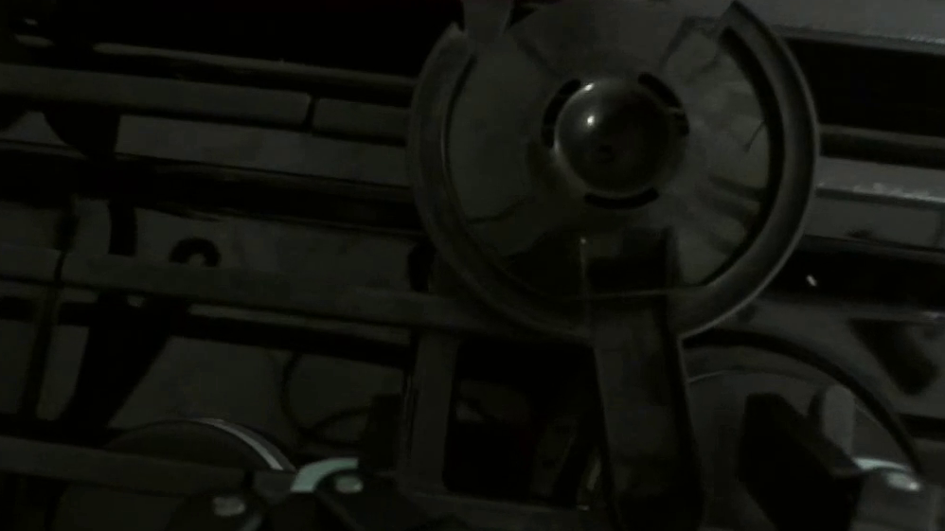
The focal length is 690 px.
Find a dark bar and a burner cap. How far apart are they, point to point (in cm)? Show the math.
Dark bar: pixel (135, 95), depth ~ 19.5 cm
Burner cap: pixel (612, 137), depth ~ 17.5 cm
Gap across the image ~ 13.0 cm
Depth gap = 19.5 - 17.5 = 2.0 cm
Distance = sqrt(gap across the image**2 + depth gap**2) = sqrt(13.0**2 + 2.0**2) = 13.2 cm
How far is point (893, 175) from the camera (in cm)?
18.4
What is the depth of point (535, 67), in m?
0.179
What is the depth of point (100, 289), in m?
0.187
